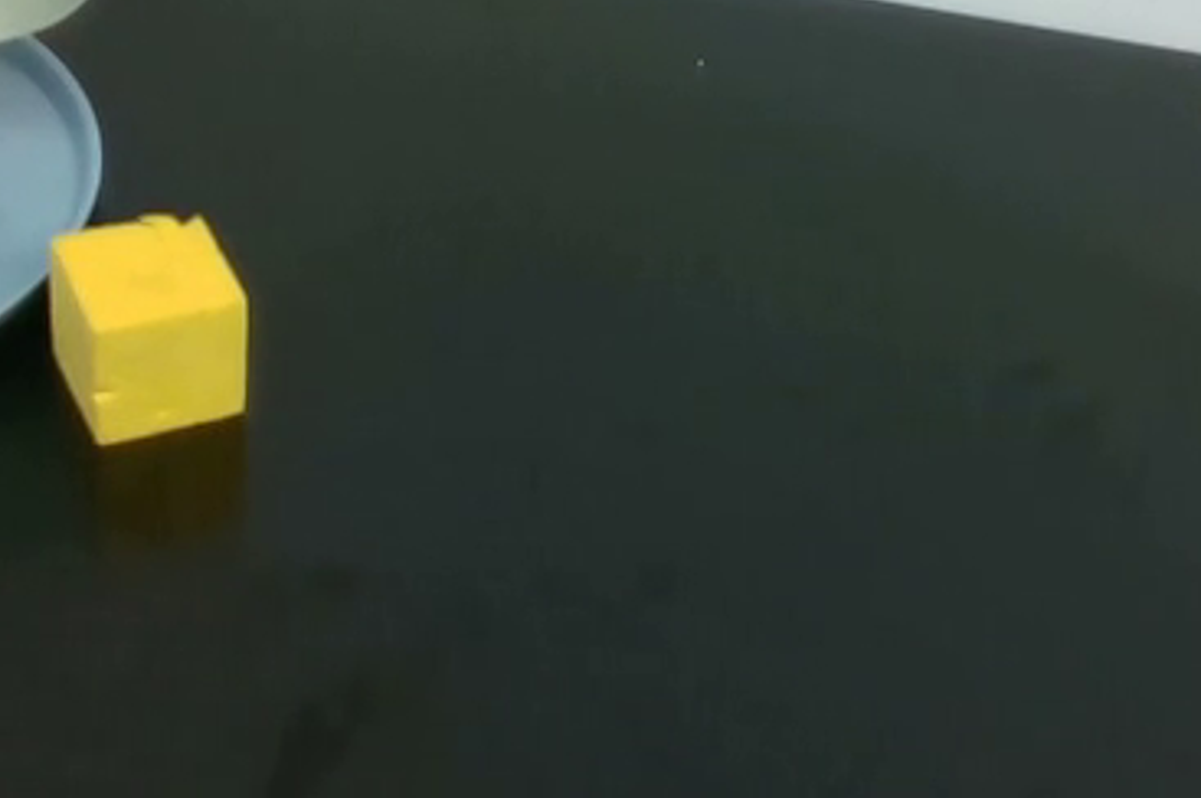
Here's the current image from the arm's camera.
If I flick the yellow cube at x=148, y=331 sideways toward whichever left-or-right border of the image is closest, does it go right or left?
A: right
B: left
B
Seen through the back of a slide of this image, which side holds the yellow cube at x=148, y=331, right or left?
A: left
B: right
B
